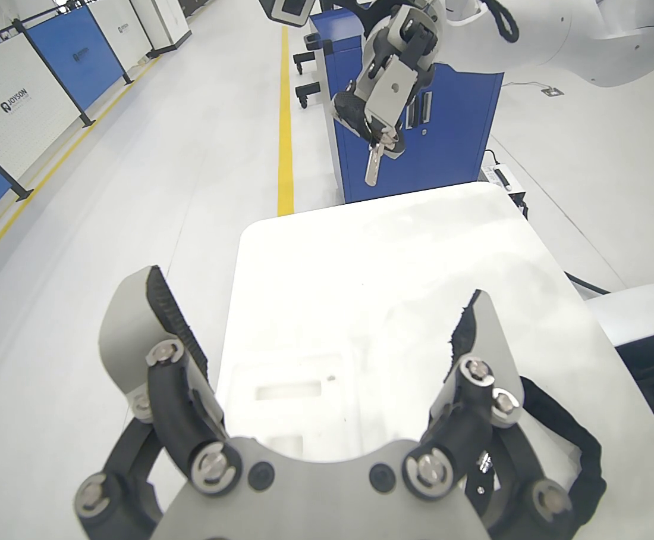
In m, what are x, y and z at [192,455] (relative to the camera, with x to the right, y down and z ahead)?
(-0.030, 0.042, 0.061)

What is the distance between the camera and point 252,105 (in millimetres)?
2626

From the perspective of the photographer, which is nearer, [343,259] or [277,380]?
[277,380]

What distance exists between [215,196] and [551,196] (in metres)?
1.91

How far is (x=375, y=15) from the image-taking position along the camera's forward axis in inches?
9.48

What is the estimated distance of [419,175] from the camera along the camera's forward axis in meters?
1.24

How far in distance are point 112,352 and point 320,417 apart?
13.40 inches

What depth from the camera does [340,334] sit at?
0.47 meters

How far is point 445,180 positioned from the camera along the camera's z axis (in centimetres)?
127.7

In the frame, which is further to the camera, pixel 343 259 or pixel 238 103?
pixel 238 103

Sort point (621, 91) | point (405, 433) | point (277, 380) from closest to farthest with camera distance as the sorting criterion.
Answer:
point (405, 433)
point (277, 380)
point (621, 91)

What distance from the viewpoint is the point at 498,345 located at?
0.306 feet

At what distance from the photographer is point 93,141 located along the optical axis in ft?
9.43

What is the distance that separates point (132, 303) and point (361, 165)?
1.20 meters

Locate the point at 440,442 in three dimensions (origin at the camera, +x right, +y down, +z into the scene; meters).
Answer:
(0.027, 0.041, 0.066)

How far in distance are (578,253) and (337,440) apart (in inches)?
54.59

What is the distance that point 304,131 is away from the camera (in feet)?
7.10

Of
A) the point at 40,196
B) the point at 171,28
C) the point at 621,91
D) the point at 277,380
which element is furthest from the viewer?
the point at 171,28

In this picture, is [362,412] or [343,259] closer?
[362,412]

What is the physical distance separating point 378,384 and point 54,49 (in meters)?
4.67

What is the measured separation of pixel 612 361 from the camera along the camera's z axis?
14.63 inches

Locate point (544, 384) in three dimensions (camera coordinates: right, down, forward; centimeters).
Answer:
(29.6, 15.5, 37.2)

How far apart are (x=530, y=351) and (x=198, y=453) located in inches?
18.76
